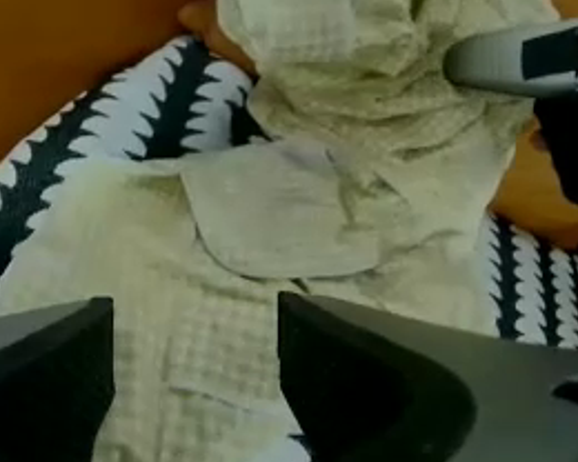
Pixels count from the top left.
Q: What is the distance between the camera and the spot at pixel (201, 14) in metres? Tell me briefly.
A: About 0.216 meters.
Q: Given the spot at pixel (303, 340) and the spot at pixel (305, 216), return the one closer to the camera. Answer in a sentence.
A: The spot at pixel (303, 340) is in front.
Q: Is the spot at pixel (276, 27) in excess of 0.078 meters from the lens?
A: Yes.
